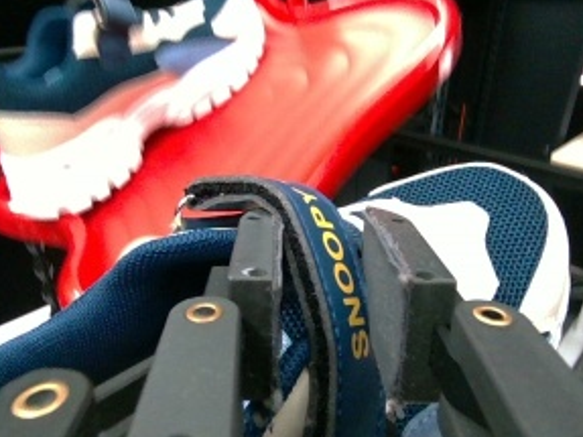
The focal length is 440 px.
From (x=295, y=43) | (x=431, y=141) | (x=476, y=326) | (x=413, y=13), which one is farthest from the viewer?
(x=431, y=141)

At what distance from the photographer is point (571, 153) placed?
1.108 meters

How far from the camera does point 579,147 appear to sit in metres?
1.145

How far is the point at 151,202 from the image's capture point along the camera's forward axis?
262 millimetres

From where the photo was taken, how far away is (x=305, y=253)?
0.300 ft

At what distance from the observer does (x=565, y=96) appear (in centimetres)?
117.8

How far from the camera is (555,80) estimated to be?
1.183 m

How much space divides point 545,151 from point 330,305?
140.5cm

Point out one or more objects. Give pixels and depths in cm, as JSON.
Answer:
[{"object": "matching sneaker", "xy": [112, 88], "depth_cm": 27.1}]

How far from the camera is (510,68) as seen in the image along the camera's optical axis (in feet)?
5.078

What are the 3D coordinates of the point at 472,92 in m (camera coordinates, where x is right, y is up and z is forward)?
(0.703, 0.492, 1.729)

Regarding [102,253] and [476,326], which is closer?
[476,326]

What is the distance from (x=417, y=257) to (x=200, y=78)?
0.815 feet

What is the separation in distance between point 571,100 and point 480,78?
0.557 m

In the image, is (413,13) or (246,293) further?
(413,13)

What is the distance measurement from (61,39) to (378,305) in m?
0.292

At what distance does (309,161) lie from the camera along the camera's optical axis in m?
0.238

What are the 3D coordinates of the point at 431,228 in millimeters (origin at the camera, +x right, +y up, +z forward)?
(49, -3, 155)
